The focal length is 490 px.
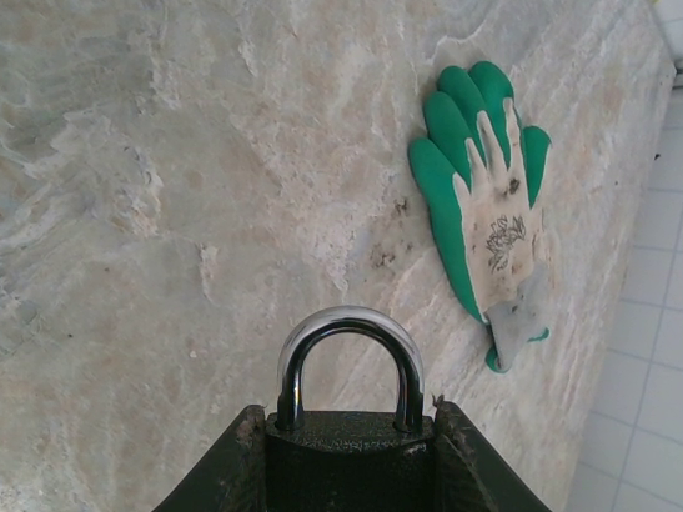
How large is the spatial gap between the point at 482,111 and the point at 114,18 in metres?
0.193

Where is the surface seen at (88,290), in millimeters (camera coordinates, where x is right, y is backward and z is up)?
(-94, -181, -13)

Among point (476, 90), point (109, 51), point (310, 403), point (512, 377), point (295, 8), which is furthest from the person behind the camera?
point (512, 377)

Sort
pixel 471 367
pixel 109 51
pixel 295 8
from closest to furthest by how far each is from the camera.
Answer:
pixel 109 51, pixel 295 8, pixel 471 367

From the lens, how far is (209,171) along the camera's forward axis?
0.677ft

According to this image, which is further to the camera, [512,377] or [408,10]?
[512,377]

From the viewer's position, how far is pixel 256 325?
0.232 meters

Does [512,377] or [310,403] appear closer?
[310,403]

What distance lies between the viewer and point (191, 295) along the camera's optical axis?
0.208m

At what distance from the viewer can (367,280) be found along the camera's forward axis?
27.7 cm

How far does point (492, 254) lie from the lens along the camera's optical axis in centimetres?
32.5

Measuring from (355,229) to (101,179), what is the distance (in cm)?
13.0

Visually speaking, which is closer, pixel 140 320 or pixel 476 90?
pixel 140 320

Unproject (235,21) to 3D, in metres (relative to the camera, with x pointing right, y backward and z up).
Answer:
(-0.045, -0.206, 0.098)

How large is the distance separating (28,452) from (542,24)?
1.335 feet

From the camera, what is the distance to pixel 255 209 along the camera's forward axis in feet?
0.734

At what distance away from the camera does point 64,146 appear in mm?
170

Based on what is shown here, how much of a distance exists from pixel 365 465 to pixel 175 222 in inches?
5.68

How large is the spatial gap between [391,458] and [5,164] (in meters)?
0.155

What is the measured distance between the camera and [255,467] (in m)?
0.081

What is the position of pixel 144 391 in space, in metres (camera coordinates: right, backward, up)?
(-0.081, -0.200, -0.056)

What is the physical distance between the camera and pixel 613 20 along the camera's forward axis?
0.445 meters

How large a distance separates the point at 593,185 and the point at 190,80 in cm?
39.9
